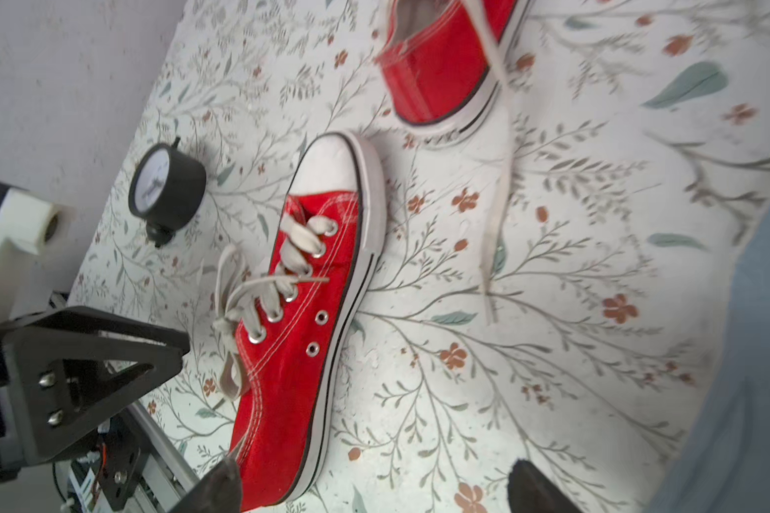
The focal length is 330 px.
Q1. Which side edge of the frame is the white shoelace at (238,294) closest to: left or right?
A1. Left.

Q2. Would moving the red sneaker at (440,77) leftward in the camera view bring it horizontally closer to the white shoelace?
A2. Yes.

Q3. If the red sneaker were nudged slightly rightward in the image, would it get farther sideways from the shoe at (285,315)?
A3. Yes.

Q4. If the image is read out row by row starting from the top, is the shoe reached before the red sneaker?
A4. No.

